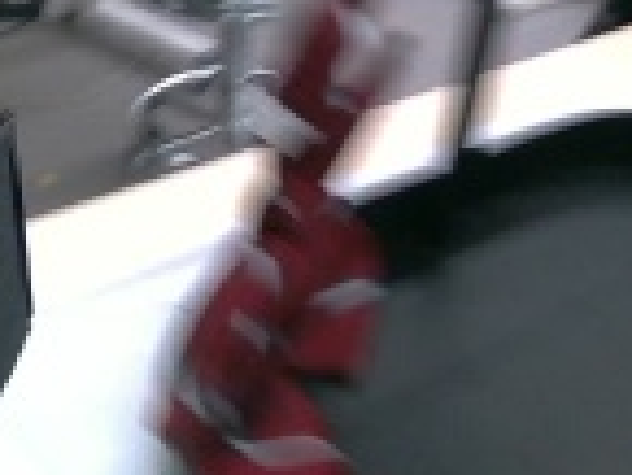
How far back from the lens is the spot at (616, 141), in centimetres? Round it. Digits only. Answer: 42
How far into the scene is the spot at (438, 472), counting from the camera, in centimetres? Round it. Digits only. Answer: 29
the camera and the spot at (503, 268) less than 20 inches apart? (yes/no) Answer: yes
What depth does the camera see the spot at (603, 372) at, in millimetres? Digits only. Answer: 329
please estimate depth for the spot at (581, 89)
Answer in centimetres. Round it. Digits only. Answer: 54
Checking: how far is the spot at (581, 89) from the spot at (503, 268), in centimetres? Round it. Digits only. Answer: 21
